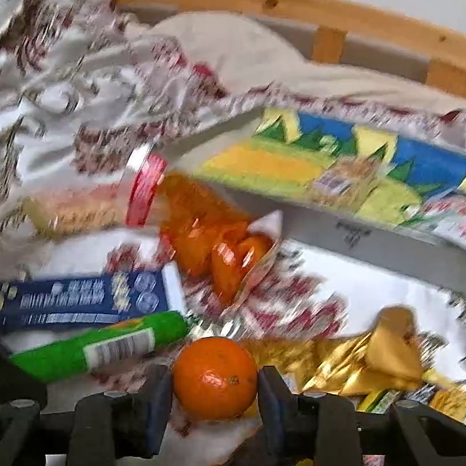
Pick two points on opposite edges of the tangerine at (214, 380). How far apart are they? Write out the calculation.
Actual span ≈ 2.9 cm
Edges: (214, 337), (214, 420)
Span in the image = 420 - 337 = 83 px
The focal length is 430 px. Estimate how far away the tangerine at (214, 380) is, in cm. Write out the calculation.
Distance = focal length · actual span / span in the image = 430 · 2.9 / 83 = 15.0 cm
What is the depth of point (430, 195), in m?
0.388
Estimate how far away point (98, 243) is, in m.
0.280
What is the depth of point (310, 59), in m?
0.626
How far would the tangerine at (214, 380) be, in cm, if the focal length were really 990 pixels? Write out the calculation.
Distance = focal length · actual span / span in the image = 990 · 2.9 / 83 = 34.6 cm
